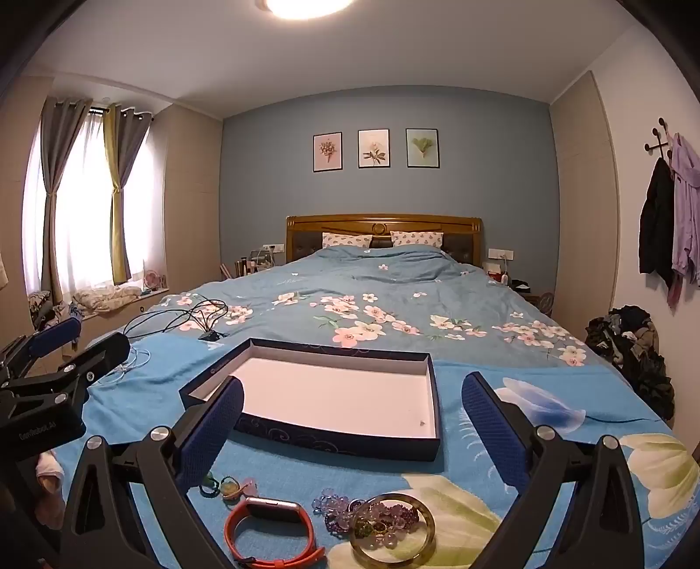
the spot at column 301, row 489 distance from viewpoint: 18.8 centimeters.
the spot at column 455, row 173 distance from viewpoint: 206.5 centimeters.
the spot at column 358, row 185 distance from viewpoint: 230.7 centimeters.
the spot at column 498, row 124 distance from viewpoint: 181.8 centimeters.
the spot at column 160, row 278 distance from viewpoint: 211.2 centimeters.
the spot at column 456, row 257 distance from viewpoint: 213.1 centimeters.
